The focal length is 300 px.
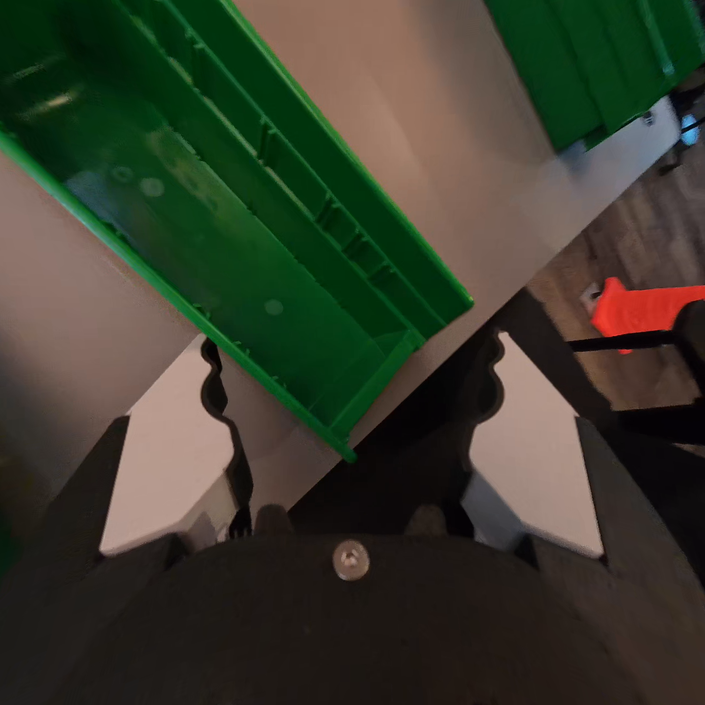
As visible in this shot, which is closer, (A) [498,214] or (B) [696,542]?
(B) [696,542]

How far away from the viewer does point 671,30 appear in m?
0.298

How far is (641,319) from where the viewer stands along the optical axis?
138.3 centimetres

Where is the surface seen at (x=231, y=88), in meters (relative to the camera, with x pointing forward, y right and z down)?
(0.141, -0.057, -0.125)

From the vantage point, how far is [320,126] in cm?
13.2

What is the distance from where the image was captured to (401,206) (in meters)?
0.269

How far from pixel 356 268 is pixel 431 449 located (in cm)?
17.8

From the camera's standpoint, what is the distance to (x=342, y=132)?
0.252 m

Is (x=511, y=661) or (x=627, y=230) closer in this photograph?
(x=511, y=661)

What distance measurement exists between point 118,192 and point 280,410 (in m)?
0.165

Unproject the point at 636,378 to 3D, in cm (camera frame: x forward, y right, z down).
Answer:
(158.5, 151.4, 13.5)

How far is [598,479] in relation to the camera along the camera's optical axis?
65mm

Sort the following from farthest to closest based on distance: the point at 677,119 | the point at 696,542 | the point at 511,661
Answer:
1. the point at 677,119
2. the point at 696,542
3. the point at 511,661

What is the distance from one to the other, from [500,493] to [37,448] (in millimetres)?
228

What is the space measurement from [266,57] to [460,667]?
0.188 m

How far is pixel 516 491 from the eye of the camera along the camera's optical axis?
2.48 inches

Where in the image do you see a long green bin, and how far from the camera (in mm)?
[228,244], 195 mm

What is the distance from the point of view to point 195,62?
0.458 feet
